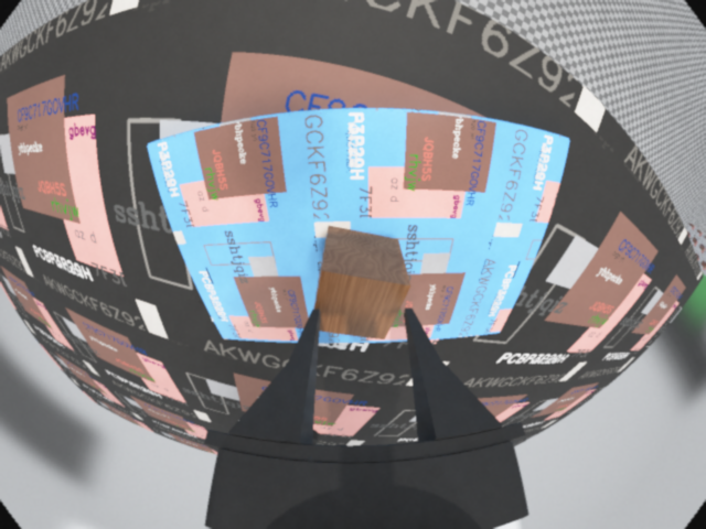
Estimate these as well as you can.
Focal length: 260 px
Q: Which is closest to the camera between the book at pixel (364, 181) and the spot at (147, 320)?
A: The book at pixel (364, 181).
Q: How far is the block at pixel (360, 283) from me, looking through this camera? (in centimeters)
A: 11.7 centimetres.
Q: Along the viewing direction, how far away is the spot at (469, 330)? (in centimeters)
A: 20.3 centimetres.
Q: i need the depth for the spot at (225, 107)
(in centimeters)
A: 11.1 centimetres.
